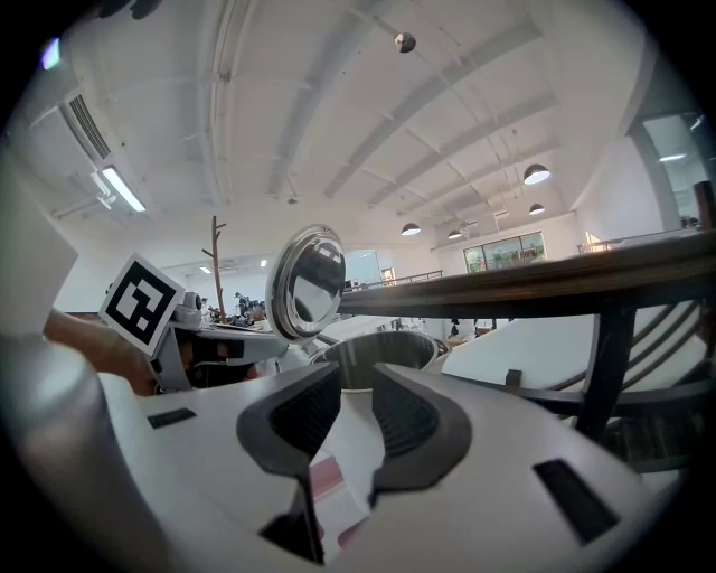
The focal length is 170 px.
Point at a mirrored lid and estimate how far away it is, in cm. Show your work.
Position in the image: (308, 283)
Edge pixels: (285, 337), (329, 227)
Span in the image = sqrt((329 - 285)^2 + (337 - 227)^2) = 118 px
True span: about 11.8 cm
Depth = focal length * true span / span in the image = 170 * 11.8 / 118 = 17.0 cm
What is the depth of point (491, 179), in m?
3.683
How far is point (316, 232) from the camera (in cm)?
15.3
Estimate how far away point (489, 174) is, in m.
3.332
